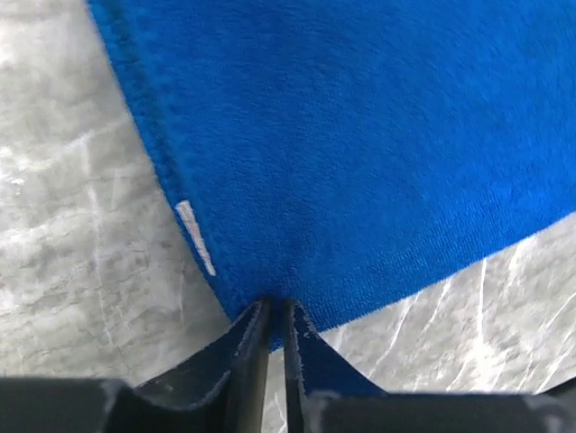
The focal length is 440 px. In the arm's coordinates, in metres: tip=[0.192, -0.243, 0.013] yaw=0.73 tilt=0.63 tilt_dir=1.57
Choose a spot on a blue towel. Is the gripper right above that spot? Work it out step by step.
Blue towel: at (352, 139)
Spot straight below the gripper: (274, 307)
Error right in the image: about 0.028 m
Error up in the image: about 0.054 m
Image right, in the arm's axes = (cos(yaw), sin(yaw)) = (cos(0.73), sin(0.73)) = (0.745, 0.667)
Image up, in the arm's axes = (-sin(yaw), cos(yaw)) = (-0.667, 0.745)
Move = error right * image right + error up * image up = 0.028 * (0.745, 0.667) + 0.054 * (-0.667, 0.745) = (-0.015, 0.059) m
Target = tip + move = (0.192, -0.243) + (-0.015, 0.059) = (0.177, -0.184) m
Distance to move = sqrt((-0.015)^2 + 0.059^2) = 0.061 m
Lined up (within 0.02 m)? 0.061 >= 0.02, so no
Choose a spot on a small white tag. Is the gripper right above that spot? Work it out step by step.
Small white tag: at (183, 208)
Spot straight below the gripper: (274, 307)
Error right in the image: about -0.026 m
Error up in the image: about 0.038 m
Image right, in the arm's axes = (cos(yaw), sin(yaw)) = (cos(0.73), sin(0.73)) = (0.745, 0.667)
Image up, in the arm's axes = (-sin(yaw), cos(yaw)) = (-0.667, 0.745)
Move = error right * image right + error up * image up = -0.026 * (0.745, 0.667) + 0.038 * (-0.667, 0.745) = (-0.045, 0.011) m
Target = tip + move = (0.192, -0.243) + (-0.045, 0.011) = (0.147, -0.232) m
Distance to move = sqrt((-0.045)^2 + 0.011^2) = 0.046 m
Lined up (within 0.02 m)? 0.046 >= 0.02, so no
